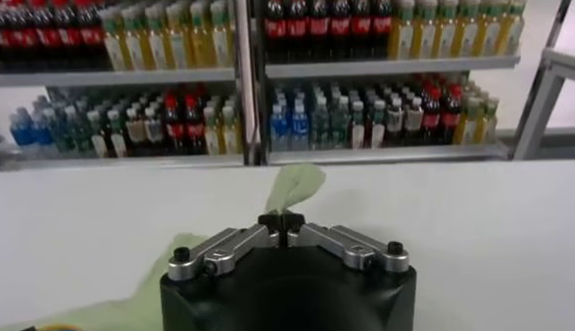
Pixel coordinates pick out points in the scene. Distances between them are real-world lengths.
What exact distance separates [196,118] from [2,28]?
0.665 m

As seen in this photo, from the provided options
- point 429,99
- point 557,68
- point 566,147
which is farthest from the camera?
point 566,147

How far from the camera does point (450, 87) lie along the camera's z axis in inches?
47.83

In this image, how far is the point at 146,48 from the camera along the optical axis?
1102 mm

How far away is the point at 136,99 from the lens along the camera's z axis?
134.4 cm

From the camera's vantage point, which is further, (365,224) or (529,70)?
(529,70)

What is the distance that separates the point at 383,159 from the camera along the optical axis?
119.8 cm

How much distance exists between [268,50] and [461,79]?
0.845 metres

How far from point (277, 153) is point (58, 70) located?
80.9 centimetres

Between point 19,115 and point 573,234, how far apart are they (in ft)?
5.266

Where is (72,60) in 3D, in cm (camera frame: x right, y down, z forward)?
(-74.4, -36.5, 112.6)

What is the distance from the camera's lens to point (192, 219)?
1.051ft

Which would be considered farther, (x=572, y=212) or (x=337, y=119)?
(x=337, y=119)

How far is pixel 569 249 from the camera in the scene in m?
0.276

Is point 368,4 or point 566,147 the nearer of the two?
point 368,4

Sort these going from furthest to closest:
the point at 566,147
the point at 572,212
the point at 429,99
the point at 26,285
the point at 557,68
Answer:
the point at 566,147 > the point at 429,99 > the point at 557,68 > the point at 572,212 > the point at 26,285

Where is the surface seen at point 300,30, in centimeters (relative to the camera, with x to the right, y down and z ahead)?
(4.2, -44.5, 107.8)

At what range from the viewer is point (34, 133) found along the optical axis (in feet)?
3.979

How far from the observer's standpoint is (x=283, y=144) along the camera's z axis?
1.234m

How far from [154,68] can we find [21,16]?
42.6 centimetres

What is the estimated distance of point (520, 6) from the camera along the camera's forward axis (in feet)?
3.416

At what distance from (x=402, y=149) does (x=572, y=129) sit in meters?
1.506

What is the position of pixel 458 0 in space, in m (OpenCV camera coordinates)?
(0.561, -0.540, 1.058)
